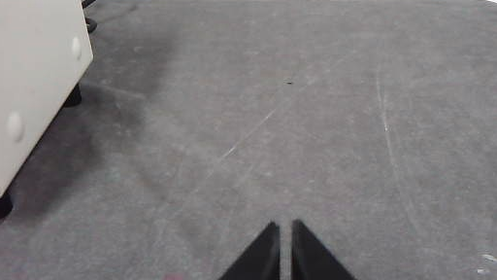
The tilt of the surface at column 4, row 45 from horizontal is 90°.
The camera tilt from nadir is 55°.
